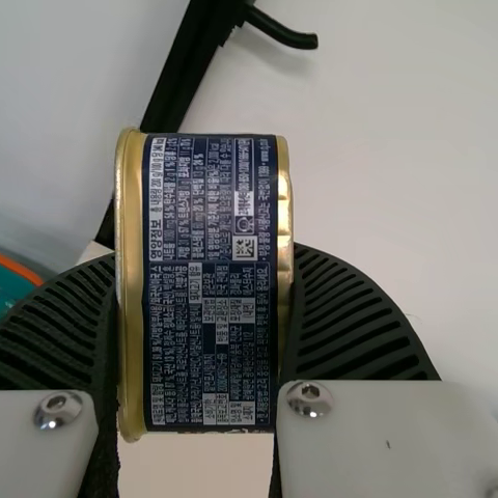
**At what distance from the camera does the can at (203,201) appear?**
10.4cm

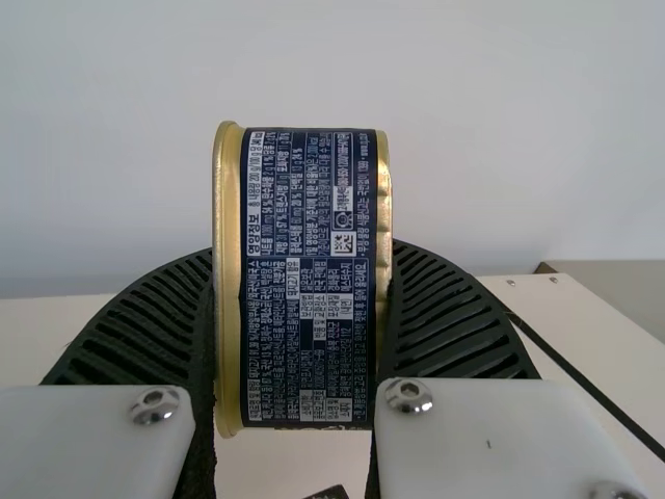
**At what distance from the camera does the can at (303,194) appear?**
10.3cm

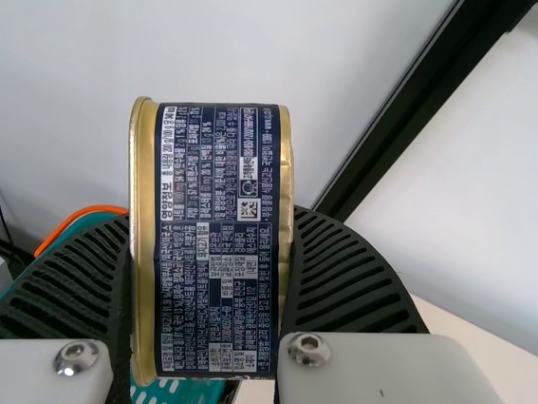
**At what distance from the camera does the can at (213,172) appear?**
10.6cm

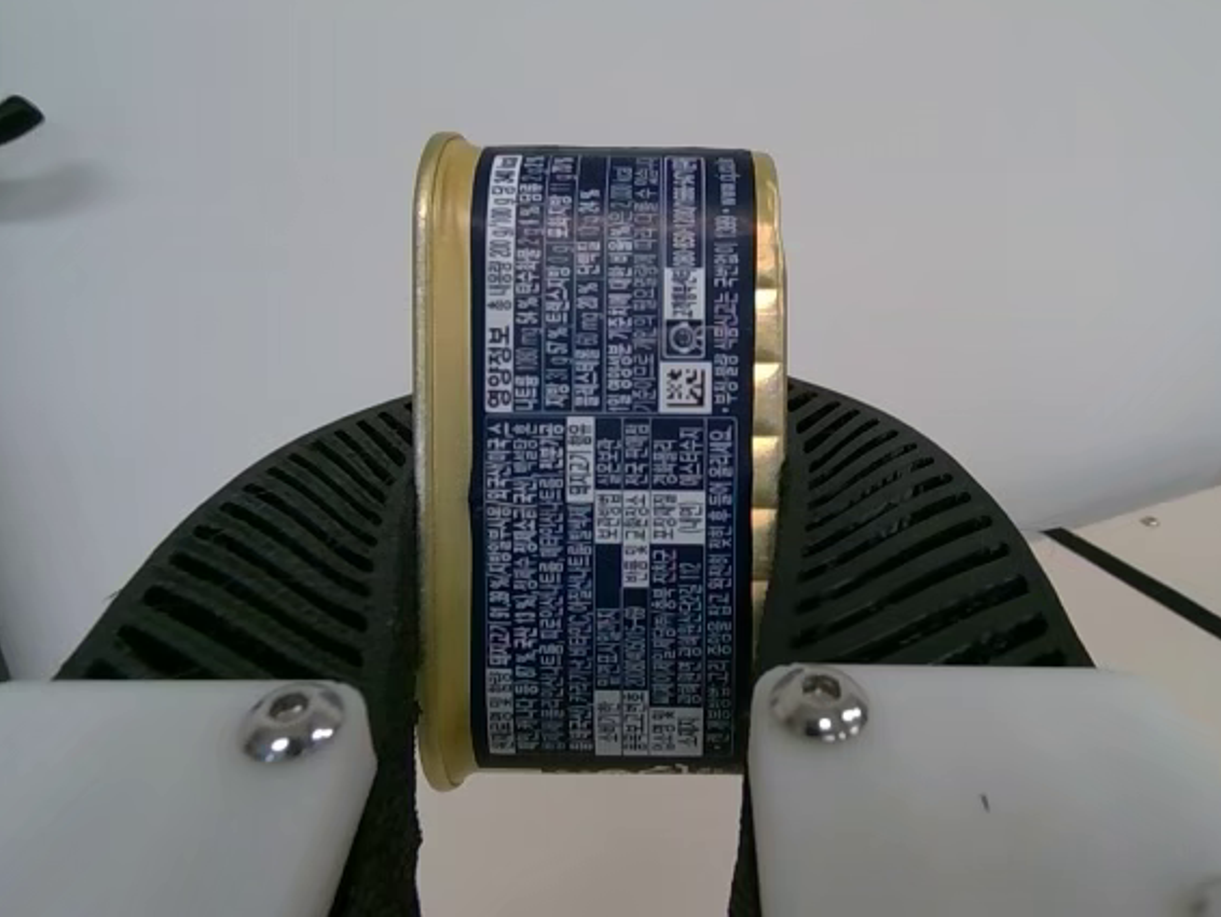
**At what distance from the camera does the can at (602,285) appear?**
10.3cm

